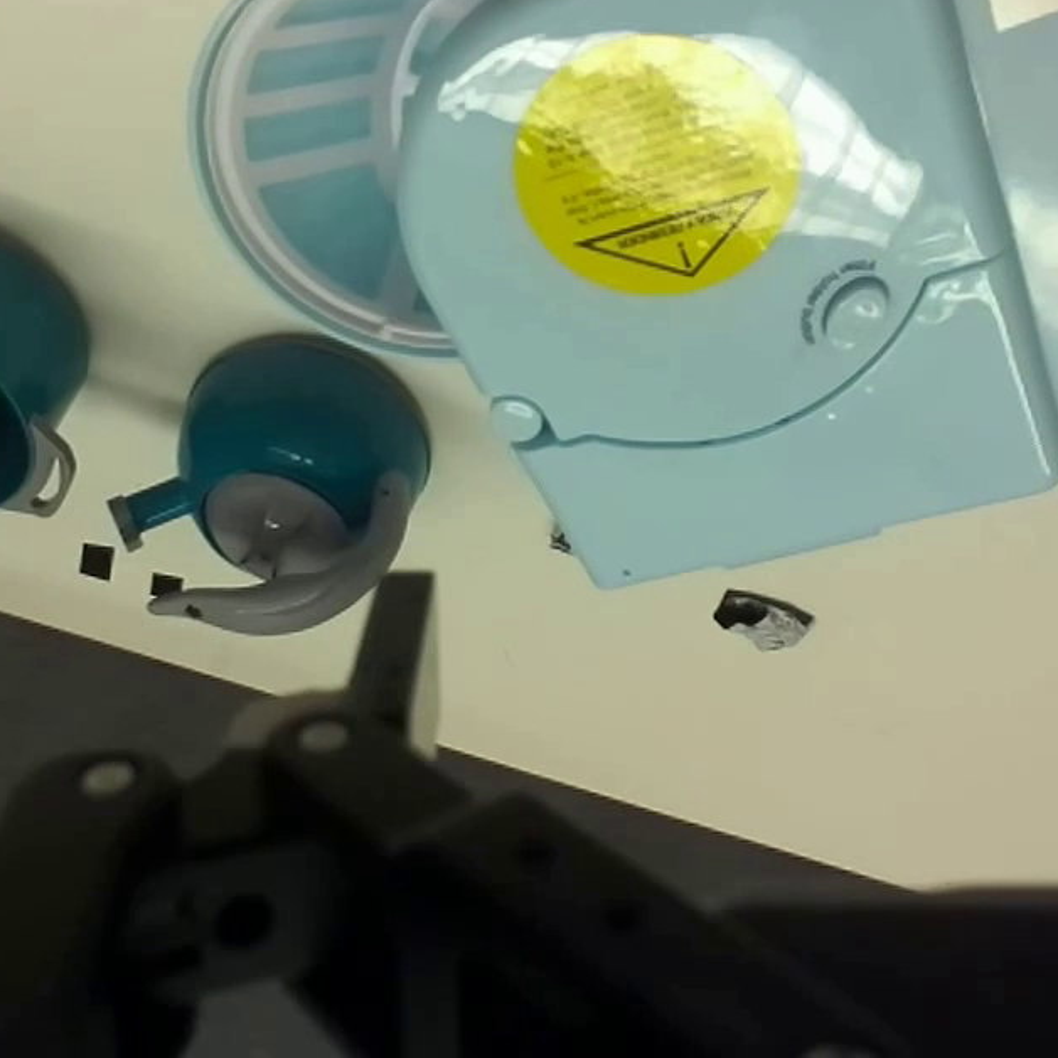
From the viewpoint of this photo, the teal kettle is 559 millimeters away.
From the viewpoint of this photo, the small round button near (851, 322) is 300 millimeters away.
From the viewpoint of this photo, the yellow round sticker is 281 millimeters away.
In reality, the yellow round sticker is 65 millimeters wide.
